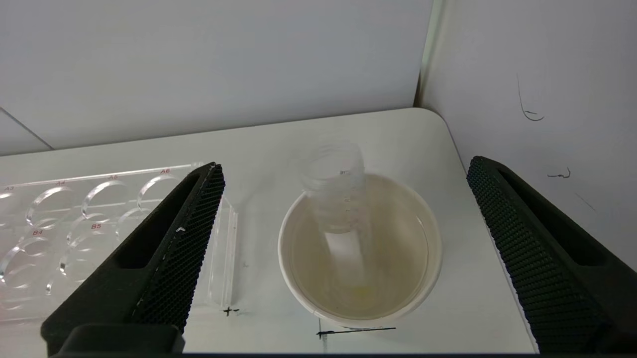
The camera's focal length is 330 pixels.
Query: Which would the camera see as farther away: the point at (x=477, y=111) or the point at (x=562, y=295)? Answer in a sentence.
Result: The point at (x=477, y=111), it's more distant.
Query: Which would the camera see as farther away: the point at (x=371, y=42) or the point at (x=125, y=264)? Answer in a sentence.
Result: The point at (x=371, y=42), it's more distant.
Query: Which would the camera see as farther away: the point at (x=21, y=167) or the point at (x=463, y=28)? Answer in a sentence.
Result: The point at (x=21, y=167), it's more distant.
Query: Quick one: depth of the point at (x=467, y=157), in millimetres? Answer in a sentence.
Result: I'd estimate 265 millimeters.
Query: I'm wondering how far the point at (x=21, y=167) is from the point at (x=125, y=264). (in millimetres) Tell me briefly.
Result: Best guess: 360 millimeters.
